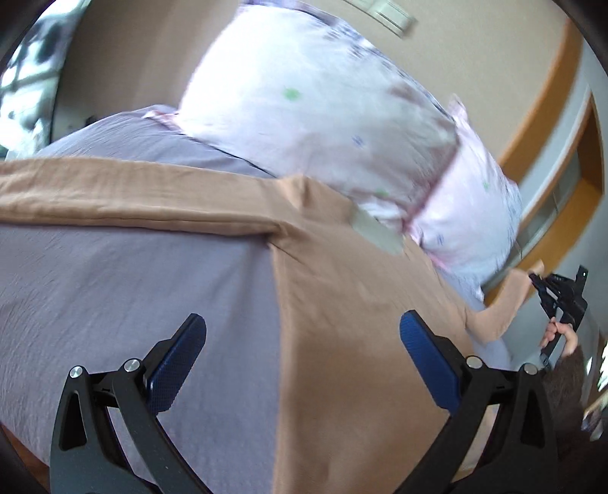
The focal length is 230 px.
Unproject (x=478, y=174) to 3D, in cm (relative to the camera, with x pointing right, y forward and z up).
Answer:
(45.2, 45.1, 19.4)

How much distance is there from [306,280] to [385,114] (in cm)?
31.1

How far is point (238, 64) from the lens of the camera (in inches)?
10.27

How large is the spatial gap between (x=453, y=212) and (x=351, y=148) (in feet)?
1.061

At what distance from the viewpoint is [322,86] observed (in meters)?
0.293

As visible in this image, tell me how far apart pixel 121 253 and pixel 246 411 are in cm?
13.7

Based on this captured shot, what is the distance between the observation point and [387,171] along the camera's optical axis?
387 millimetres

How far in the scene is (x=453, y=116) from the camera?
0.447m

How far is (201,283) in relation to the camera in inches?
6.35

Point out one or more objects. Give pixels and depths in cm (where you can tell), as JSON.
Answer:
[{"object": "lilac bedsheet", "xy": [114, 304], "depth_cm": 10.9}, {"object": "sleeve", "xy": [502, 308]}]

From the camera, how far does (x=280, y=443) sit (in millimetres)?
105

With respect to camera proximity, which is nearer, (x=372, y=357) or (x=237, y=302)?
(x=237, y=302)

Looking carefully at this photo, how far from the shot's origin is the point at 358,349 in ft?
0.639

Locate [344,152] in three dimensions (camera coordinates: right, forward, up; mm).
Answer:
(67, 345, 156)

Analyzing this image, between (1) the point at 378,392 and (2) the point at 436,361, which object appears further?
(1) the point at 378,392

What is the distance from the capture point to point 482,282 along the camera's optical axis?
0.616m

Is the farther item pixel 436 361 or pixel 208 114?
pixel 208 114

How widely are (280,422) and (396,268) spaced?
326 millimetres
